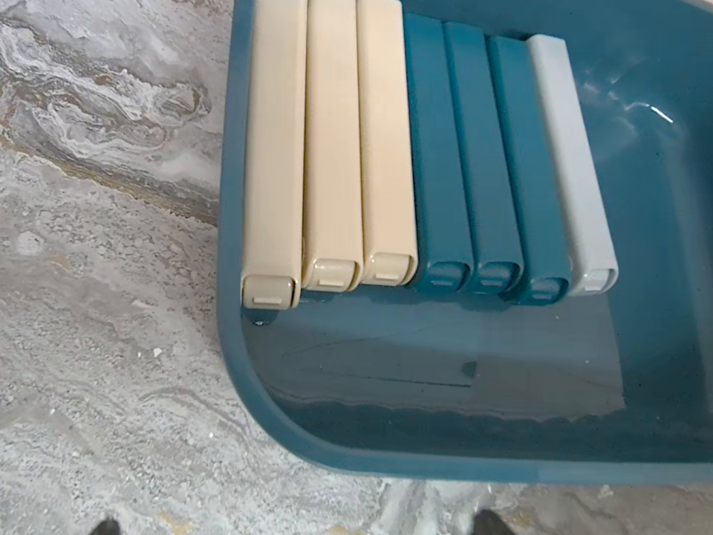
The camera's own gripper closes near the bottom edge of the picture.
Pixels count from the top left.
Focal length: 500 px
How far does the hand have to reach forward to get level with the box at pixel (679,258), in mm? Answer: 223 millimetres forward.
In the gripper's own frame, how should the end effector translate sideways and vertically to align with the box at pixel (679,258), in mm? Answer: Shift 245 millimetres right and 63 millimetres down.
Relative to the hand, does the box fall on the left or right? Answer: Right, no doubt.
